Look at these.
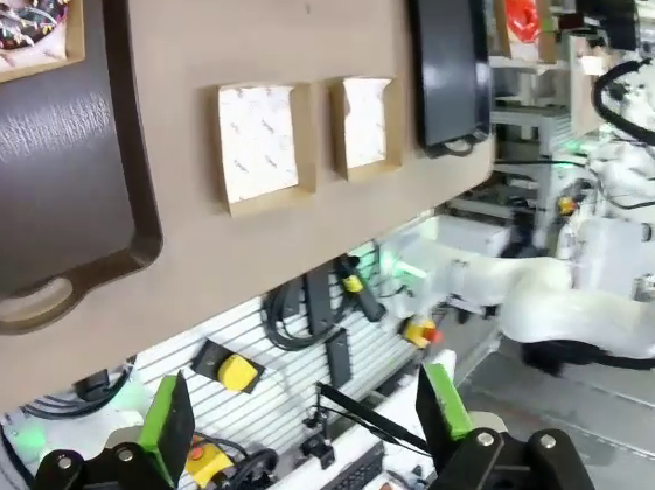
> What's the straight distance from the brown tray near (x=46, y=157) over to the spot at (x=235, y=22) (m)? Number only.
0.251
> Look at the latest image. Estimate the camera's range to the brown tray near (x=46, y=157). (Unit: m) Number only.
0.314
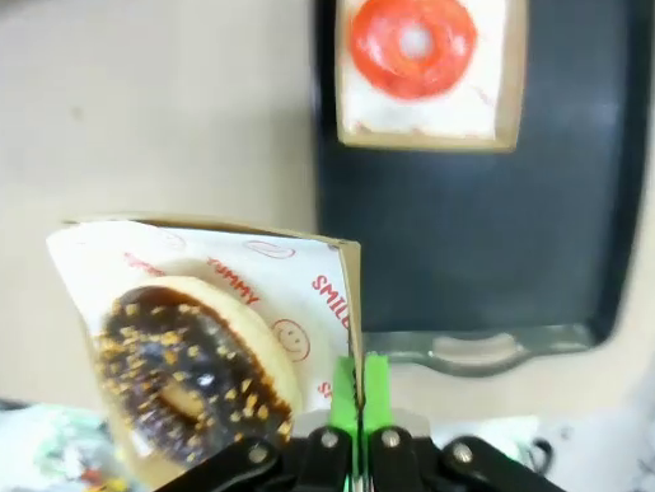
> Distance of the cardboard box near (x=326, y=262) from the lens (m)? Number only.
0.147
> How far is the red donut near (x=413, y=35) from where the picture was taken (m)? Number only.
0.295
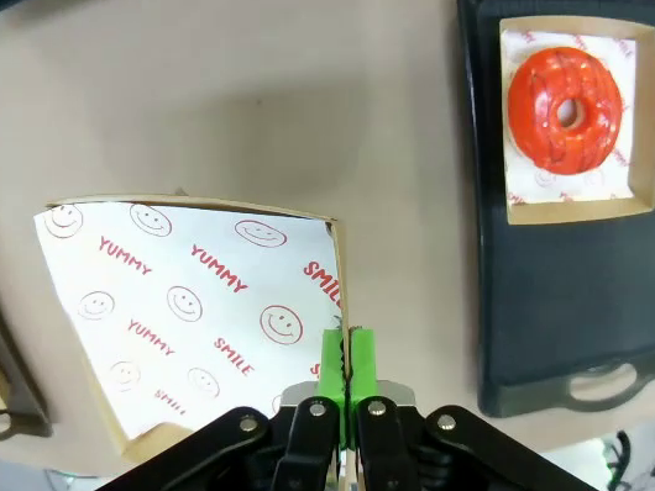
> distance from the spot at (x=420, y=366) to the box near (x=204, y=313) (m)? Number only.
0.286
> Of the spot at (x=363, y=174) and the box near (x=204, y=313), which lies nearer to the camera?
box near (x=204, y=313)
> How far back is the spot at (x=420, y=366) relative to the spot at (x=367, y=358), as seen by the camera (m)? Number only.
0.266
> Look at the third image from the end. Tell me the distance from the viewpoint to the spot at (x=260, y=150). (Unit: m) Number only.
0.492
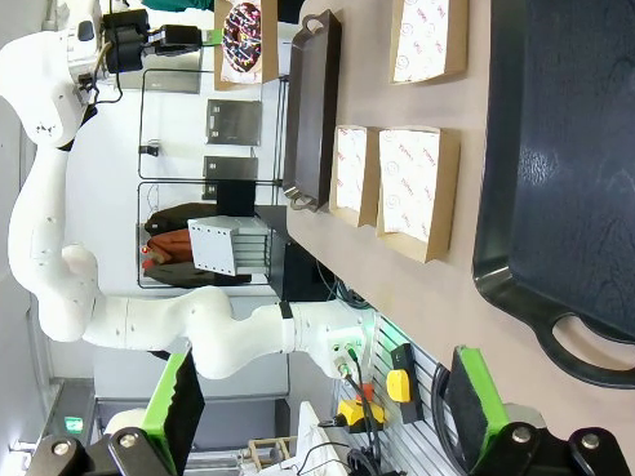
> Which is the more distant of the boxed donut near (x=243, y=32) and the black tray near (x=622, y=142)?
boxed donut
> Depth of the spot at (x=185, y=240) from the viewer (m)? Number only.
4.017
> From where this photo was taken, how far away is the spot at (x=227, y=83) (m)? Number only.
0.592
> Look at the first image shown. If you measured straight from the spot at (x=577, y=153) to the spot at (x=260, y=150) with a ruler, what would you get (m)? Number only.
2.456
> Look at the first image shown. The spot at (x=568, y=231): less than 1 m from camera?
no
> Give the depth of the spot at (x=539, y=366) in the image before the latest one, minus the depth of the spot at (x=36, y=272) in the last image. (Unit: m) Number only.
-0.312
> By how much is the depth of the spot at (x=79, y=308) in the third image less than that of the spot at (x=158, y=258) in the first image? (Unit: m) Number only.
0.258
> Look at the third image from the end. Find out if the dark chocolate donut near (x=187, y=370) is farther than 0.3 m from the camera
no
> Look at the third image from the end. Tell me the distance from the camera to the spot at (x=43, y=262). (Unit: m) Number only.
0.425
